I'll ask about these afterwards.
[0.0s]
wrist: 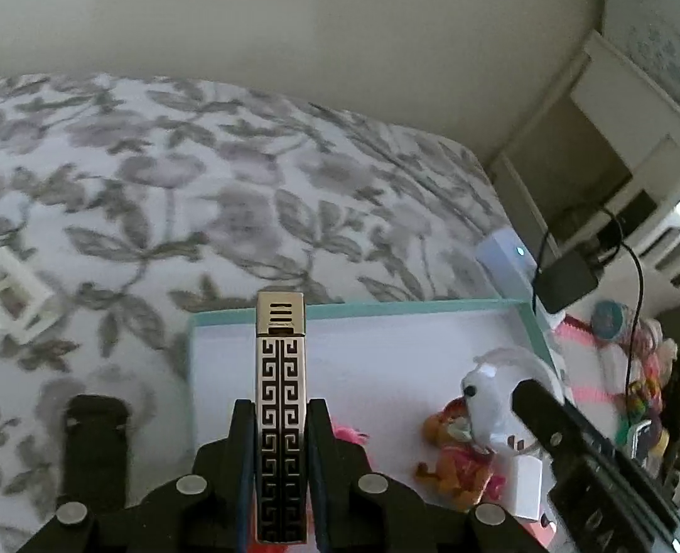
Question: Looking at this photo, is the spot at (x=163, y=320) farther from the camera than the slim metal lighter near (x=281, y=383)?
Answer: yes

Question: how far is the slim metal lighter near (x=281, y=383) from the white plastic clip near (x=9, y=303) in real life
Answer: approx. 165 mm

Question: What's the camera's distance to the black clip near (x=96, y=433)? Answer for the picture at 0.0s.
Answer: approx. 139 mm

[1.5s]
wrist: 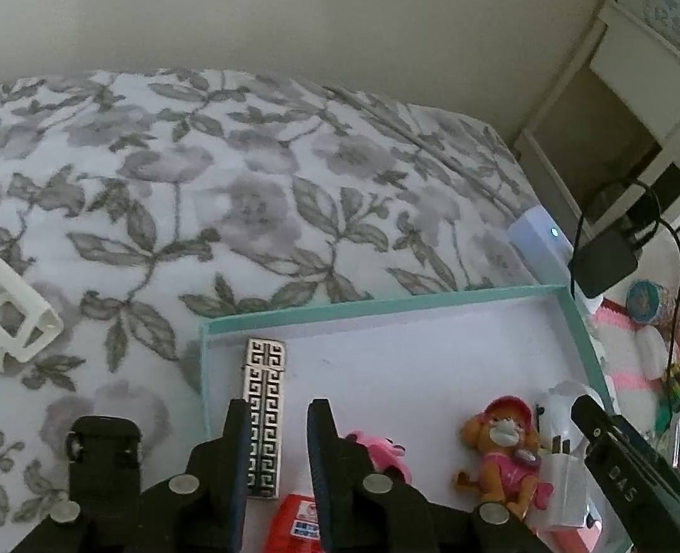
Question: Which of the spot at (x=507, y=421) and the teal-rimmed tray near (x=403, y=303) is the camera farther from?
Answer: the teal-rimmed tray near (x=403, y=303)

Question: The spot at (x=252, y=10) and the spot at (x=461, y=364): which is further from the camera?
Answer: the spot at (x=252, y=10)

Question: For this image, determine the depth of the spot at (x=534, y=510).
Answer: approx. 163 mm

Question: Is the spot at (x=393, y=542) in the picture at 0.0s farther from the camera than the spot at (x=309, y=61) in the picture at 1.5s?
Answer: no

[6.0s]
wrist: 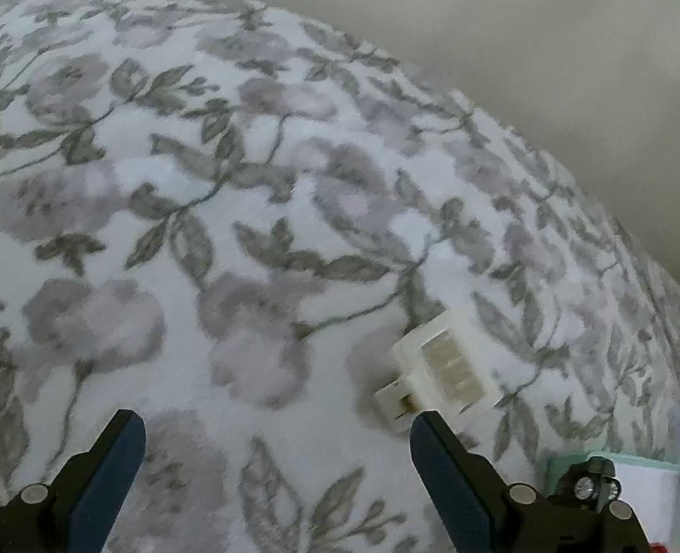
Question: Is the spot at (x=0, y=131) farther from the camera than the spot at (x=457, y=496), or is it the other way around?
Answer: the spot at (x=0, y=131)

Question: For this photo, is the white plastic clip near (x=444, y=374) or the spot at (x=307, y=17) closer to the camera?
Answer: the white plastic clip near (x=444, y=374)

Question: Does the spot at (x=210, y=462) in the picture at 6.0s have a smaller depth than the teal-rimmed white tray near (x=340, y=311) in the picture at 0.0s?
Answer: yes

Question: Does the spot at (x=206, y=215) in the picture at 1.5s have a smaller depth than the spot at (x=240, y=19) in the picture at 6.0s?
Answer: yes

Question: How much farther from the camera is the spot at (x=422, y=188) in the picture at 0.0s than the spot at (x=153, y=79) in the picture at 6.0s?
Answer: 187 mm

